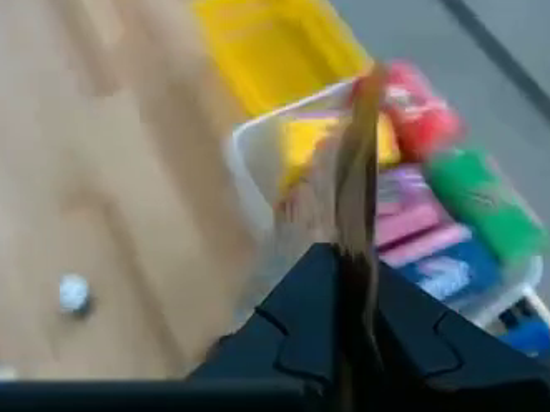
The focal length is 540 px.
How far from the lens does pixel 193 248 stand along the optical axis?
1.374 ft

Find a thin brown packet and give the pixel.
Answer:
(349, 191)

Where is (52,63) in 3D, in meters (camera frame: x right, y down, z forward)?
(-0.197, -0.127, 0.481)

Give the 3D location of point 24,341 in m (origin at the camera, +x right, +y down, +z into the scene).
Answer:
(-0.169, 0.091, 0.374)

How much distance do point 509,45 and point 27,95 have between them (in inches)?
66.90

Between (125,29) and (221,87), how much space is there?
112mm

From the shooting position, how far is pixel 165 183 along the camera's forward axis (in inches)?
17.34

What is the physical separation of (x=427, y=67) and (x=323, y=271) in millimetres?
1715

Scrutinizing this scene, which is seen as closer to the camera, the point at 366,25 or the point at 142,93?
the point at 142,93

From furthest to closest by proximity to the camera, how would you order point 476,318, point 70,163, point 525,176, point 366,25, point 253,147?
point 366,25 > point 525,176 > point 70,163 > point 253,147 > point 476,318

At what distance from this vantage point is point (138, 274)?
404 millimetres

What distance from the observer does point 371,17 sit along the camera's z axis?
1.75m

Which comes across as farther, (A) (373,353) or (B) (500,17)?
(B) (500,17)

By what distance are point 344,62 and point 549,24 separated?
171.8 cm

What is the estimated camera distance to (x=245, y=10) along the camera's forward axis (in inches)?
18.85

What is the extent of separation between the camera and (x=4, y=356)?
368 mm

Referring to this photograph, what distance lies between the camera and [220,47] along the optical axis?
1.568 ft

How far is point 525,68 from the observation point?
172.2 cm
